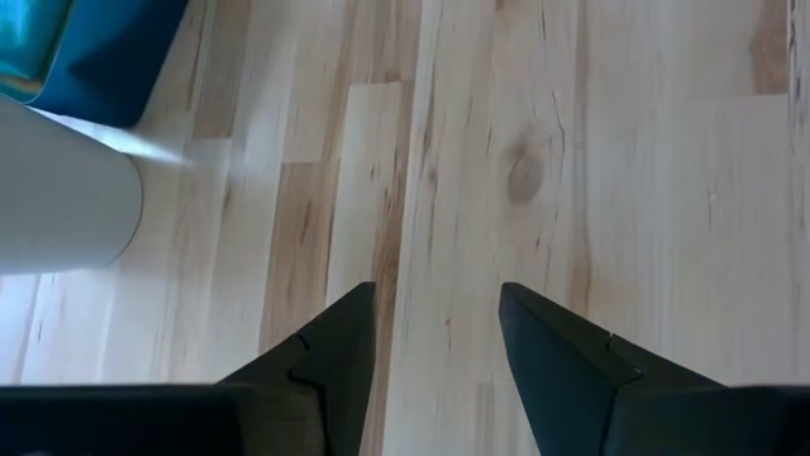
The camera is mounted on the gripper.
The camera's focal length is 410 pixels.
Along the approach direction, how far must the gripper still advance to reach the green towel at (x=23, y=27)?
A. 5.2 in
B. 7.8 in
B
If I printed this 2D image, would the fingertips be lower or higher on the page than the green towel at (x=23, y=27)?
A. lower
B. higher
A
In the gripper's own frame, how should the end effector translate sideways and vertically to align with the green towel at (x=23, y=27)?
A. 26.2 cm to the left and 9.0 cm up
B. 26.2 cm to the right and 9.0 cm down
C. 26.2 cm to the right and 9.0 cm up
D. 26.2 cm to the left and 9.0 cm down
A
